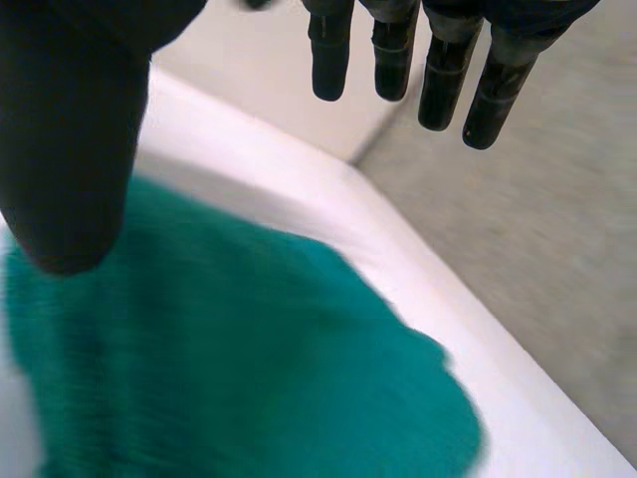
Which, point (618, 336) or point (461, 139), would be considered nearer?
point (618, 336)

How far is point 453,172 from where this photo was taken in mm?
749

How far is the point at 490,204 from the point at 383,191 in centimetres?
23.6

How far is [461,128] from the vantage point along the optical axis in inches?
29.78

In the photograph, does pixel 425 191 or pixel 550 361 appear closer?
pixel 550 361

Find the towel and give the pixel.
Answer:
(249, 369)

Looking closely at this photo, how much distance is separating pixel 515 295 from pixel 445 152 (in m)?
0.30

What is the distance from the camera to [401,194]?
824 mm

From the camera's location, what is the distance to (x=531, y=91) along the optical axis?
67.3cm

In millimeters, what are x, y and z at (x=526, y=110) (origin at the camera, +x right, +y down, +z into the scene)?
(366, -218, 674)

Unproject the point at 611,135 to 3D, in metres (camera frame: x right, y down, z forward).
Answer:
(0.441, -0.148, 0.577)

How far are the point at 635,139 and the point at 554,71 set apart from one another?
0.590ft

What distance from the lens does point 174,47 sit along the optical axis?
22.78 inches

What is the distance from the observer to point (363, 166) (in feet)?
3.01

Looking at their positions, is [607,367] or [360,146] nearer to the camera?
[607,367]

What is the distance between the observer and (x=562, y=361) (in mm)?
562

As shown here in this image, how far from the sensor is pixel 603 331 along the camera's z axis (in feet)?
1.76

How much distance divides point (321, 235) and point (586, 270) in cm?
40.4
